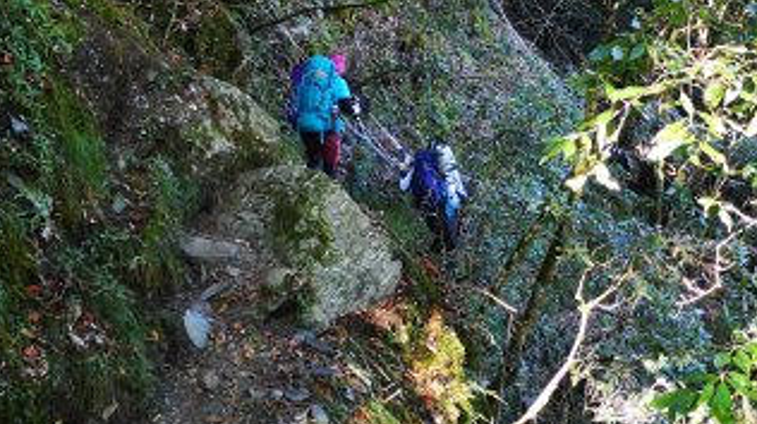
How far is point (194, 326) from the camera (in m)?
5.844
